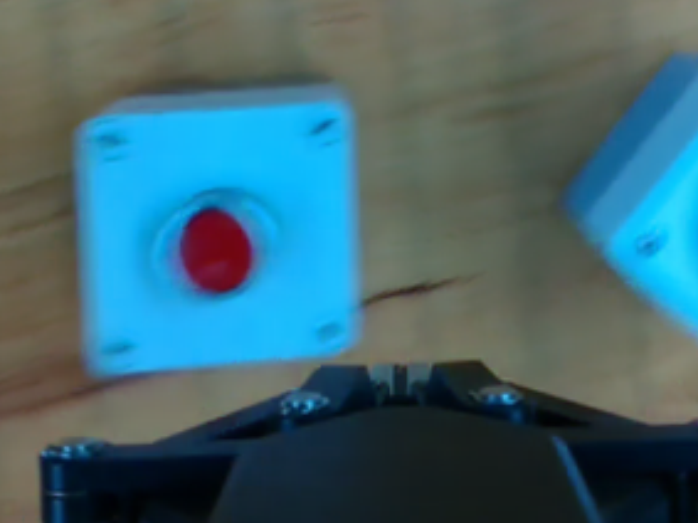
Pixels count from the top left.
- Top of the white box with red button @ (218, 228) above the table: 10cm
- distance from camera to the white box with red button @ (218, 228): 31cm
